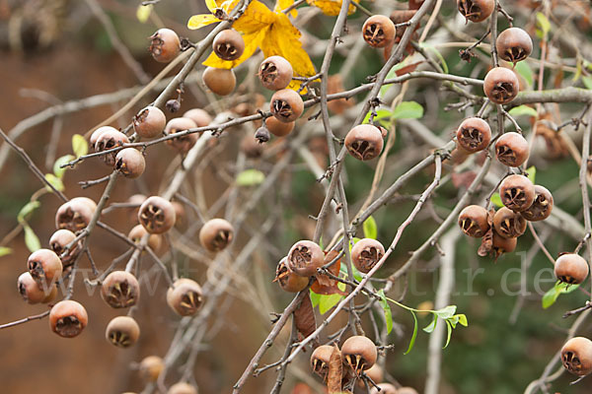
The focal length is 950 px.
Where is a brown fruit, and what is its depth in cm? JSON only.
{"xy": [364, 142], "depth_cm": 67.7}
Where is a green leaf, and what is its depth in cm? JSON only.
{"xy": [386, 310], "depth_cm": 72.3}
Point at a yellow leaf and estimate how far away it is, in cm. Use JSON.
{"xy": [246, 54], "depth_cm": 78.4}
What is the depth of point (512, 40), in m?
0.708
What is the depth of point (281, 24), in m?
0.772
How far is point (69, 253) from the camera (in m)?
0.781
